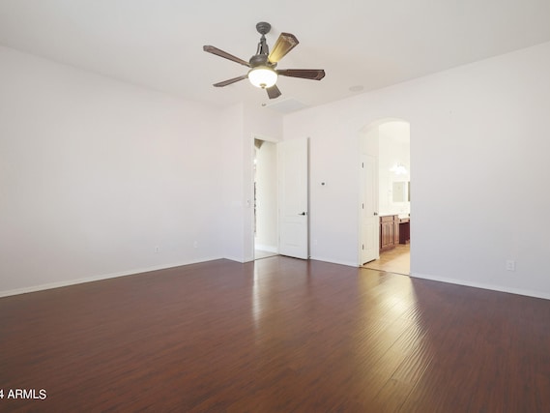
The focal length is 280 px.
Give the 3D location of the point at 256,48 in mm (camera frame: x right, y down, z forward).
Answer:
(-225, -1989, 3528)

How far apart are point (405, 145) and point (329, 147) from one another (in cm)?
457

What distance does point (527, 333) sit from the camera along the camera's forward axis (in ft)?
8.10

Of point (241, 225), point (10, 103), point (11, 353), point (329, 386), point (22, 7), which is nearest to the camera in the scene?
point (329, 386)

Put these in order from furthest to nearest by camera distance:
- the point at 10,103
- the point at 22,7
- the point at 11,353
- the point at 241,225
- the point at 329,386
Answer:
the point at 241,225
the point at 10,103
the point at 22,7
the point at 11,353
the point at 329,386

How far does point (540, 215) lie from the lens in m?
3.29

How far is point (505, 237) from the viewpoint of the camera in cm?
354

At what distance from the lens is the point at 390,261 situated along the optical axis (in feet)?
18.0

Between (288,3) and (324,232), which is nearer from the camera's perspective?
(288,3)

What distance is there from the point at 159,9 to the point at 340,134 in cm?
351

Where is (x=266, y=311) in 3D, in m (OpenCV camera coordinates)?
(-0.09, 1.17, 3.09)

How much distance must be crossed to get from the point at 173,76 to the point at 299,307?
3.90m

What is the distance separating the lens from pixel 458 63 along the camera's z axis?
378 cm

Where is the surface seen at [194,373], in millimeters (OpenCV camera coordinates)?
(-569, 1195, 2016)

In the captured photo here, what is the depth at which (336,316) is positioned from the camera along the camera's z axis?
293cm

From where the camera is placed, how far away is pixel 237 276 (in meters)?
4.58

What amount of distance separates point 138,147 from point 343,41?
3.63m

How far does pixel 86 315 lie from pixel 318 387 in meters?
2.63

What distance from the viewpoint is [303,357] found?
86.1 inches

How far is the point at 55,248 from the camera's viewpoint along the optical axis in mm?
4038

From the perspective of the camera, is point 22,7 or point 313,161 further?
point 313,161

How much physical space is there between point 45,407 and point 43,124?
3684mm

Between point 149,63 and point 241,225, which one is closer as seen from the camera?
point 149,63
